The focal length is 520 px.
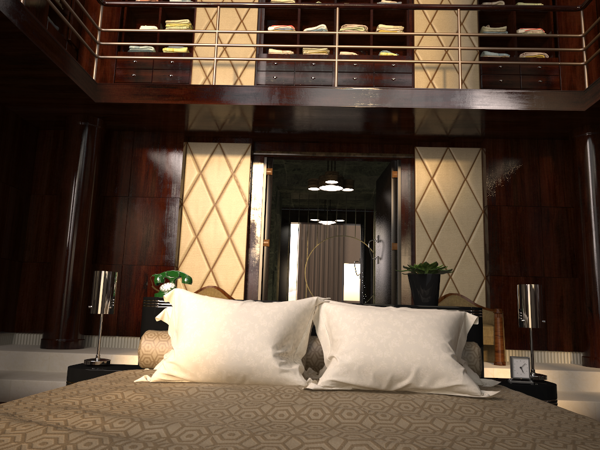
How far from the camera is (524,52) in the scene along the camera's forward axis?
17.2ft

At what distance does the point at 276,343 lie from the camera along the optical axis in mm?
1580

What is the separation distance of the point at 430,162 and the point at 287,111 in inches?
56.3

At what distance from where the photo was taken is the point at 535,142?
4602mm

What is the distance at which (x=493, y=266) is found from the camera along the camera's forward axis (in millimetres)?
4423

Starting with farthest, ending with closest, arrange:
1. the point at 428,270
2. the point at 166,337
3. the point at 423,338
the point at 428,270 → the point at 166,337 → the point at 423,338

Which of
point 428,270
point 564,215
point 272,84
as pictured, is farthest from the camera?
point 272,84

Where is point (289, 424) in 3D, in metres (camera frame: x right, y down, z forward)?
(-0.02, 0.41, 1.07)

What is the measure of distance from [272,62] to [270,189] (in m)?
1.22

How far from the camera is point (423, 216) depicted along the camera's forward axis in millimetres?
4608

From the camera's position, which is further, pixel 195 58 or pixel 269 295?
pixel 269 295

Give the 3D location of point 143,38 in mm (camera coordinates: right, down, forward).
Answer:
(-1604, -1904, 5317)

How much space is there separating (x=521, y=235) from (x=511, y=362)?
2684 millimetres

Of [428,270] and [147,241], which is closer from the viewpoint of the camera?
[428,270]

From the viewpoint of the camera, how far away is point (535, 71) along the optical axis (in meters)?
4.88

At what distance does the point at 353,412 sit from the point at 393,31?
4659 millimetres

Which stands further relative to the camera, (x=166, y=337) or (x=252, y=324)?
(x=166, y=337)

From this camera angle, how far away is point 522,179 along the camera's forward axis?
14.9 ft

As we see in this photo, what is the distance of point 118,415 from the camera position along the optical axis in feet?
3.39

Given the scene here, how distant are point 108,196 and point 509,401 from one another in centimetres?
400

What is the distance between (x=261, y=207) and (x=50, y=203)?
188cm

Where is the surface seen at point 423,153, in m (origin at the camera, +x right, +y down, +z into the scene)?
(1.12, -0.65, 4.71)

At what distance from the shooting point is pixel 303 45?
13.7 feet
